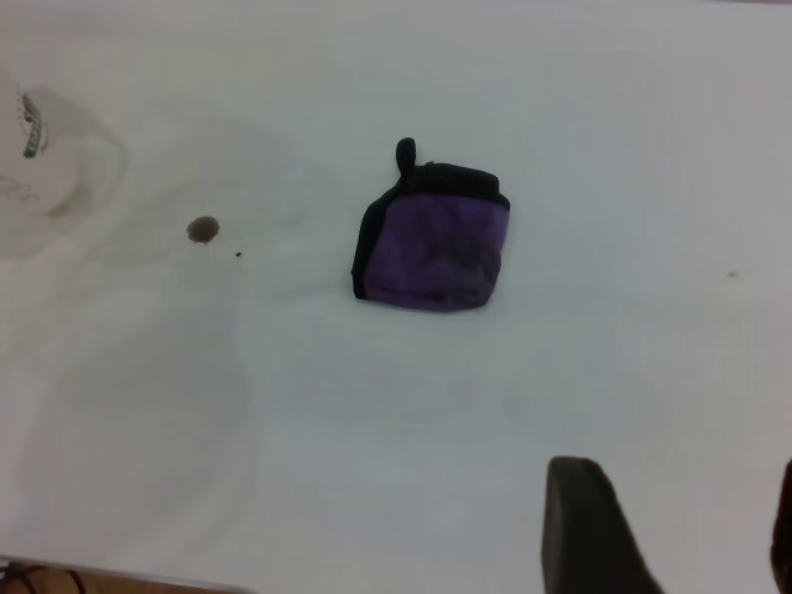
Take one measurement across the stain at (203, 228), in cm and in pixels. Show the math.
True size ≈ 2.5 cm
Opposite edges: (192, 240), (214, 218)
Apparent size = √((214 - 192)² + (240 - 218)²) = 31 px
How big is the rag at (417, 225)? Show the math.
True size ≈ 10.8 cm
Opposite edges: (364, 214), (503, 244)
Apparent size = √((503 - 364)² + (244 - 214)²) = 142 px
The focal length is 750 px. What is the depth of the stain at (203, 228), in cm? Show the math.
Depth = focal length × true size / apparent size = 750 × 2.5 / 31 = 60.5 cm
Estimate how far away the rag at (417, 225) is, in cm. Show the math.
Depth = focal length × true size / apparent size = 750 × 10.8 / 142 = 57.0 cm
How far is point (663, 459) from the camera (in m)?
0.47
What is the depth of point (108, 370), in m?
0.53
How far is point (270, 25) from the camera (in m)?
0.71
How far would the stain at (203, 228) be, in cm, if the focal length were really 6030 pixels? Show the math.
Depth = focal length × true size / apparent size = 6030 × 2.5 / 31 = 486.3 cm
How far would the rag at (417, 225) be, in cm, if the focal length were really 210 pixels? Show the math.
Depth = focal length × true size / apparent size = 210 × 10.8 / 142 = 16.0 cm
